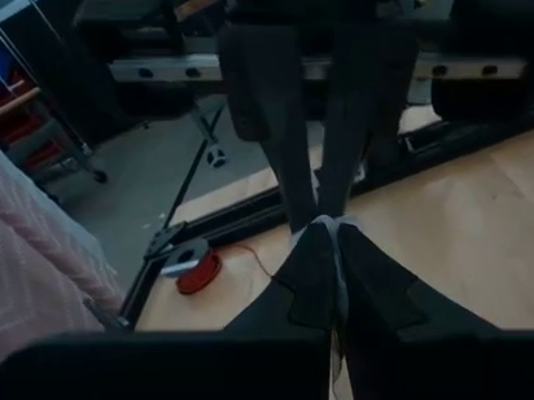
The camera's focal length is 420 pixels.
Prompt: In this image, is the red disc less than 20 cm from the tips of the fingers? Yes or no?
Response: No.

